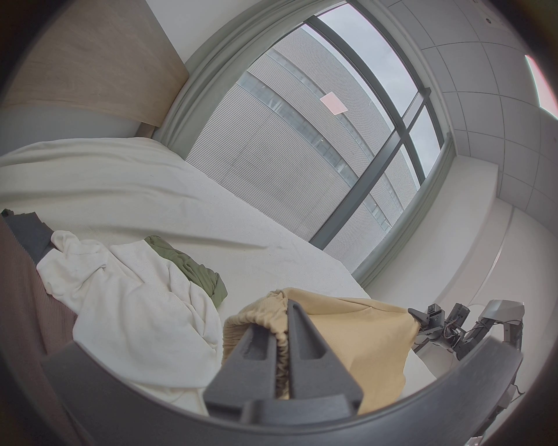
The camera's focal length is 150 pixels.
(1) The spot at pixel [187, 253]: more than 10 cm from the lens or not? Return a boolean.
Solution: true
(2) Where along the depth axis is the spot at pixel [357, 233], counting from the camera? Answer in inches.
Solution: It's roughly 59.5 in from the lens.
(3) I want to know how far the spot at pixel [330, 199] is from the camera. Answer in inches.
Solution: It's about 54.6 in away.
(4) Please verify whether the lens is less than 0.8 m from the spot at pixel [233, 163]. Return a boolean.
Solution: false
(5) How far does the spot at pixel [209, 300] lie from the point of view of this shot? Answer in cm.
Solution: Maybe 19.0 cm.
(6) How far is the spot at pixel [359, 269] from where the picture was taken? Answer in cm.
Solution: The spot at pixel [359, 269] sits about 160.3 cm away.
